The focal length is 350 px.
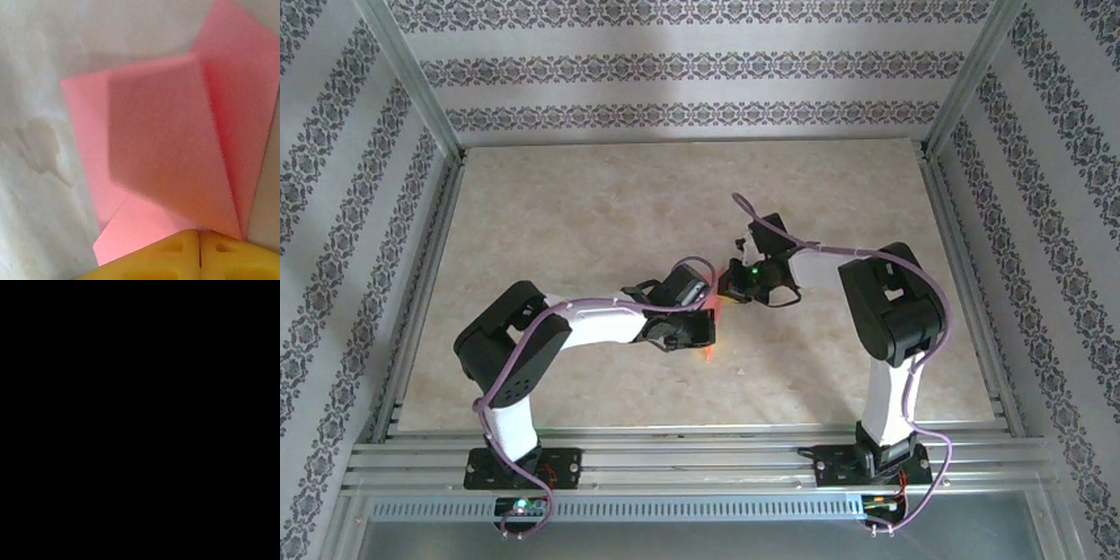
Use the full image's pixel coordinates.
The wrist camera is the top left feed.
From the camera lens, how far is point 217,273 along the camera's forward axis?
68 mm

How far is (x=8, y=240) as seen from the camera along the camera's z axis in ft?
0.780

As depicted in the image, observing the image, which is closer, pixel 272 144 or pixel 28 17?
pixel 272 144

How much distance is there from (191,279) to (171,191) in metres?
0.029

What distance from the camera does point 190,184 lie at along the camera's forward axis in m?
0.086

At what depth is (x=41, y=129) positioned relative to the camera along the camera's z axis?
0.149 m

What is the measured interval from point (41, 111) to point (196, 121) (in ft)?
0.269

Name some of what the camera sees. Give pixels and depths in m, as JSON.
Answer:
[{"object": "paper", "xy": [170, 138], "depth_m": 0.088}]

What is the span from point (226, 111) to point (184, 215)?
32 millimetres

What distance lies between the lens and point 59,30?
0.116m

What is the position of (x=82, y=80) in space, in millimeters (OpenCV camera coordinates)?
(-18, -19, 114)

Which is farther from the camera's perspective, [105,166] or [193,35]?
[105,166]

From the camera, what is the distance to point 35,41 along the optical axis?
131 mm

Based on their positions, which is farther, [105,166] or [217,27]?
[105,166]

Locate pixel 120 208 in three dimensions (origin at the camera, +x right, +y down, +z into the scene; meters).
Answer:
(-0.006, 0.022, 0.116)

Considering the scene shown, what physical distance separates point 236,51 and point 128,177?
0.054 meters

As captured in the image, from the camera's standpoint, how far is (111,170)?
0.113 m

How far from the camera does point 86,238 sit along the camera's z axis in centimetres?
15.0
